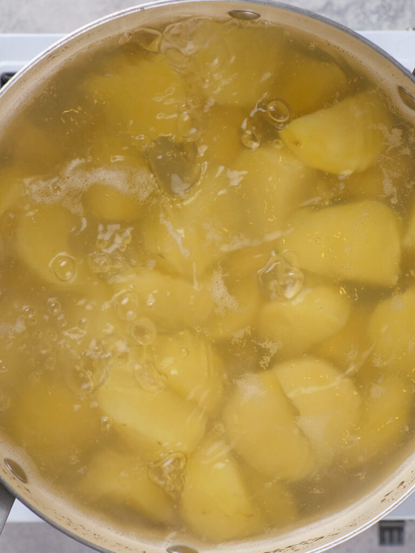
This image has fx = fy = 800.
### Across, is the yellow potato at column 347, row 242 bigger than 16 mm? Return a boolean.
true

### what length is the yellow potato at column 347, row 242
Answer in mm. Answer in a sentence.
Lengthwise, the yellow potato at column 347, row 242 comes in at around 60 mm.

### Guess how far the yellow potato at column 347, row 242 is from the lens. Answer in mm. Answer in a sentence.
Measured from the camera, the yellow potato at column 347, row 242 is 420 mm away.

